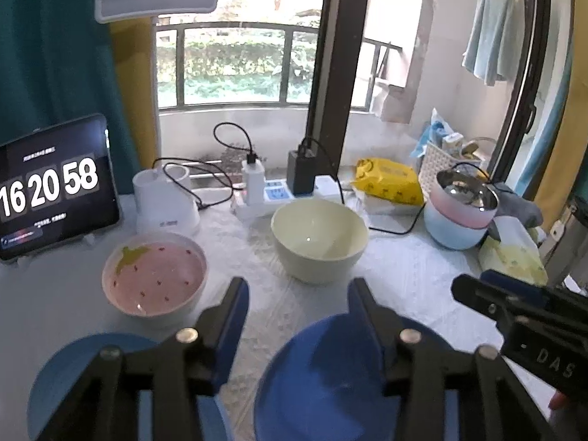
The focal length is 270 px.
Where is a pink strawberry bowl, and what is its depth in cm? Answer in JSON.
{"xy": [154, 272], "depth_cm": 29.4}
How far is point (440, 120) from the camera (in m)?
0.481
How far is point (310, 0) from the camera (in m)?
0.472
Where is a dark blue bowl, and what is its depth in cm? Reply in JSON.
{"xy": [320, 408], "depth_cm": 19.8}
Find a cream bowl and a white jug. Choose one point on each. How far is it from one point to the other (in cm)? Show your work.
Cream bowl: at (318, 236), depth: about 38.2 cm
White jug: at (164, 206), depth: about 37.3 cm
Gap in the image plane: about 23.2 cm
Depth gap = 38.2 - 37.3 = 0.9 cm
Distance = sqrt(gap in the image plane^2 + depth gap^2) = sqrt(23.2^2 + 0.9^2) = 23.2 cm
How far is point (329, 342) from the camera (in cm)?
19.9
